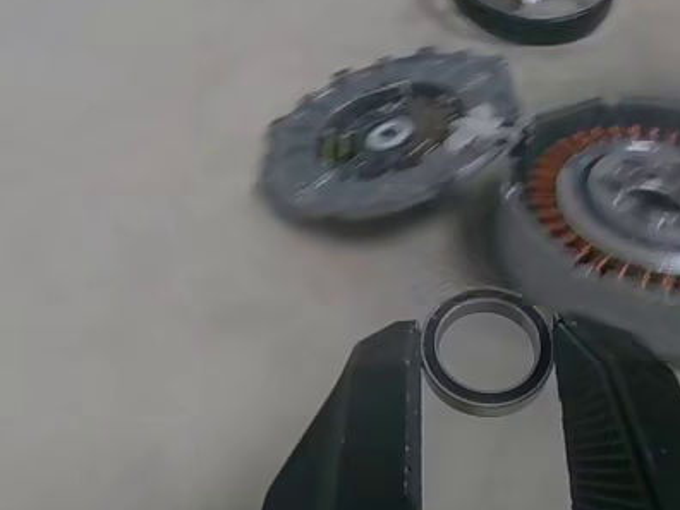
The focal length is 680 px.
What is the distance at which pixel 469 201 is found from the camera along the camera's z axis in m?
0.22

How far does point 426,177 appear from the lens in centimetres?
20.6

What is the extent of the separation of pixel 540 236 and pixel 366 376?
0.363 ft

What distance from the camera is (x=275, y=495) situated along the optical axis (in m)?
0.07

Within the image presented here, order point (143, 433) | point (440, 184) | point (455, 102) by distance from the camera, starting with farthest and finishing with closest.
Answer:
point (455, 102) → point (440, 184) → point (143, 433)

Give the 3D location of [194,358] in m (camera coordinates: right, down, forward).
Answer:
(-0.038, 0.028, 0.186)

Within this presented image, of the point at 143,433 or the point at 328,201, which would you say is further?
the point at 328,201

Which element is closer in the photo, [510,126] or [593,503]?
[593,503]

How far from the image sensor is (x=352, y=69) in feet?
0.95

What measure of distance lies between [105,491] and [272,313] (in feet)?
0.20

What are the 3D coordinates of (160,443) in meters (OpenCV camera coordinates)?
(-0.043, 0.046, 0.168)

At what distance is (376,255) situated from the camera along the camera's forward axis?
20.9 cm

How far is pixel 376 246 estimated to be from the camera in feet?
0.70

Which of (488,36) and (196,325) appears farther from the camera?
(488,36)

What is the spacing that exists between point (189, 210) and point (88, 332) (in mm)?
54

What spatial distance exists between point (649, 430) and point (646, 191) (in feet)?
0.48

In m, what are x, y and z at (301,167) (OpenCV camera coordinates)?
(-0.012, -0.029, 0.230)

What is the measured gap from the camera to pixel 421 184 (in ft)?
0.67

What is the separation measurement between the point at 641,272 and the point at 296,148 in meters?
0.12

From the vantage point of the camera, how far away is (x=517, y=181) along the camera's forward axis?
198mm

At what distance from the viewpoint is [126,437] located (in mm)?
170

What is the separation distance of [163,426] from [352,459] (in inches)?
4.55

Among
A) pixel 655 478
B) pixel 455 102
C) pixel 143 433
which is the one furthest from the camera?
pixel 455 102
